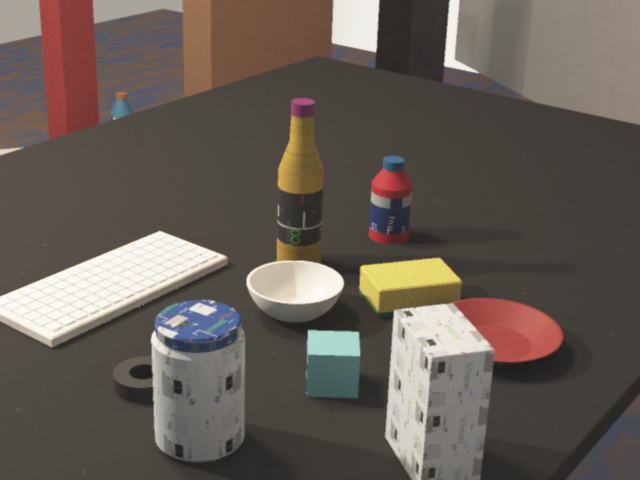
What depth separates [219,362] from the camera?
1.005 m

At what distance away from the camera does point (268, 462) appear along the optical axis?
1.054m

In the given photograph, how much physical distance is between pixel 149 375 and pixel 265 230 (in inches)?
17.18

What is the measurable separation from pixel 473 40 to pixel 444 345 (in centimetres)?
521.8

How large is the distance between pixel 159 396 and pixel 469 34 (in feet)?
17.269

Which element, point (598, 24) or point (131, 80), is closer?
point (598, 24)

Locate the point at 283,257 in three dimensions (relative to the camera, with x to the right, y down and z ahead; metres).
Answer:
(-0.049, 0.024, 1.447)

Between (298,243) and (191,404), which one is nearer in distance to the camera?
(191,404)

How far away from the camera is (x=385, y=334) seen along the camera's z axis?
1299mm

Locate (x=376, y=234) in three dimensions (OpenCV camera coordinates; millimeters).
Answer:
(82, -8, 1547)

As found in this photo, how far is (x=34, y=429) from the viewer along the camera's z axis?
1.092 metres

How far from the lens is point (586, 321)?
1348 millimetres

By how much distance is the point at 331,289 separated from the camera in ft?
4.435

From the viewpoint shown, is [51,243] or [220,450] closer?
[220,450]

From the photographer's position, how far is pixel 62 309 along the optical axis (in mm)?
1294

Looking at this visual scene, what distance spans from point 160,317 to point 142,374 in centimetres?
17.8

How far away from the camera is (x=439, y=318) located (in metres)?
1.026
